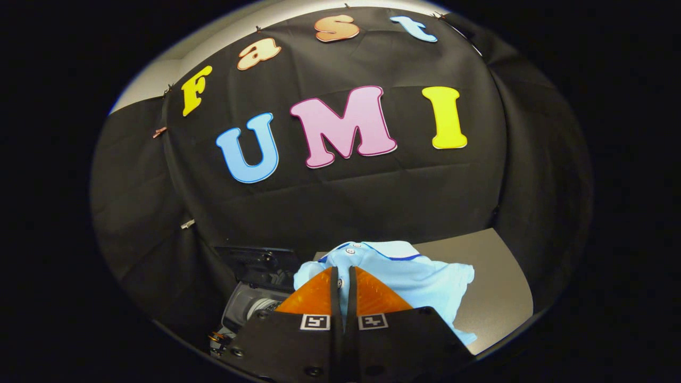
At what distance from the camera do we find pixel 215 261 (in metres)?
0.887

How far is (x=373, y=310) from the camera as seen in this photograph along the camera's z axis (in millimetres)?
76

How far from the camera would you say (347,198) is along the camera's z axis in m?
0.730

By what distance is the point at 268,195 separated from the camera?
29.16 inches

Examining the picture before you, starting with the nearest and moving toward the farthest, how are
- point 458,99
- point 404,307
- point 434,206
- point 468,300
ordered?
point 404,307, point 468,300, point 458,99, point 434,206

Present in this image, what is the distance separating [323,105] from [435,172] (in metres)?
0.525

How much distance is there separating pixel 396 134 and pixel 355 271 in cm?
59.0

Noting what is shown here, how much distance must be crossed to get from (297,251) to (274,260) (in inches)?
19.13

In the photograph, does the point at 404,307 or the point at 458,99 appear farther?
the point at 458,99

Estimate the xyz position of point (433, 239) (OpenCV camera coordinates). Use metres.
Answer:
(0.449, 0.237, 0.785)

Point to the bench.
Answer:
(495,282)

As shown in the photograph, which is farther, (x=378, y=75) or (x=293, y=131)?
(x=293, y=131)

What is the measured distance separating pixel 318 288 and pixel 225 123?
0.865 meters

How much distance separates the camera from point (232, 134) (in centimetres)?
61.8

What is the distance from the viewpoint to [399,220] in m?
0.753

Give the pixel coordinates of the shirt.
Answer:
(415, 274)

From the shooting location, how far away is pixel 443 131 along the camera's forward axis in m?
0.535

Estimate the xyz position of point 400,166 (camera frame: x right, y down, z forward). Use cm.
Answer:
(21.1, -14.2, 63.8)

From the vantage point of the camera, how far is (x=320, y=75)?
1.624ft
